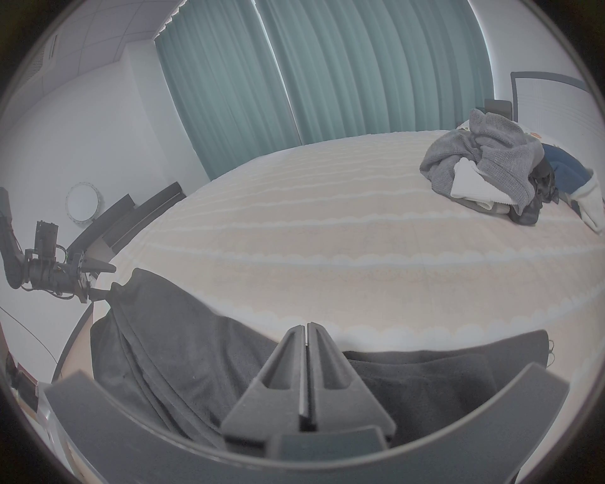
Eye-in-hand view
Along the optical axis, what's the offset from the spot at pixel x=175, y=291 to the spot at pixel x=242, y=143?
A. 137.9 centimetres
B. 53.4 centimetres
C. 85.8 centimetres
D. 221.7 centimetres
A
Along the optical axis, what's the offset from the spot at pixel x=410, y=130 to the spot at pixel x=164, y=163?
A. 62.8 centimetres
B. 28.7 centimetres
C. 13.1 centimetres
A
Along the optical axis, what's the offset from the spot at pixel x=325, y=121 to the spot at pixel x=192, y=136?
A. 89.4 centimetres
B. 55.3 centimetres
B
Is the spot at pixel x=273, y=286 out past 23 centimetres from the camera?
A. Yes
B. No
B
